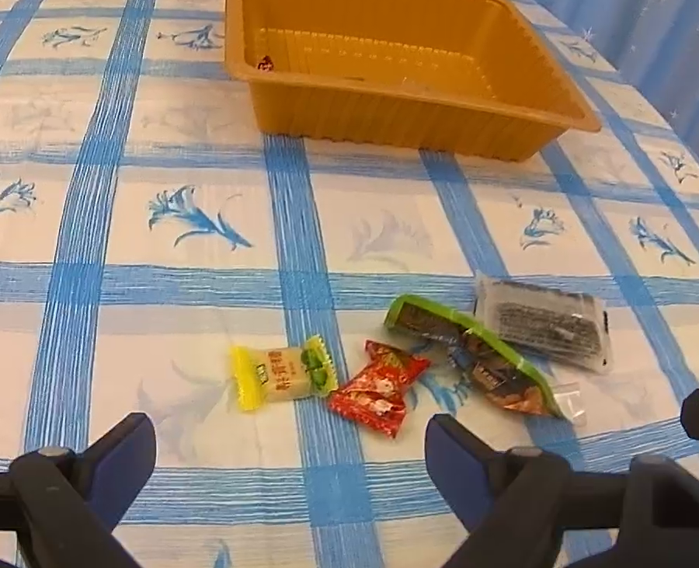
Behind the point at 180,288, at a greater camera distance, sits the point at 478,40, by 23.5 centimeters.
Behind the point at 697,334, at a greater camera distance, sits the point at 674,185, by 13.6 centimeters.
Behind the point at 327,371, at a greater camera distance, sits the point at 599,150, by 23.1 centimeters.
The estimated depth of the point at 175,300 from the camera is 28.2 centimeters.
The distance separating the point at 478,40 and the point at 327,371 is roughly 40.2 centimeters.
